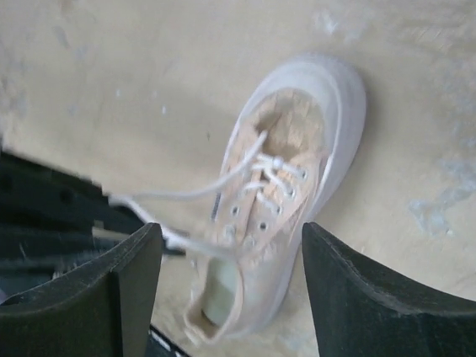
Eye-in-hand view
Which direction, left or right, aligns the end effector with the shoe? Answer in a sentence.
Horizontally, the shoe is offset from the gripper to the right.
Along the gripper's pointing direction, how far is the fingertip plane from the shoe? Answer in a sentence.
Depth-wise, along the approach, the shoe lies in front of the fingers by 13 centimetres.
